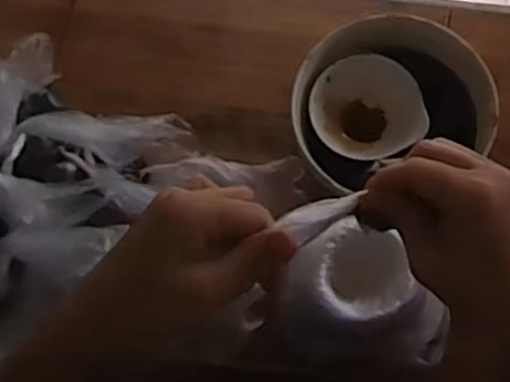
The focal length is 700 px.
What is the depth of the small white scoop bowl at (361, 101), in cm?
67.0
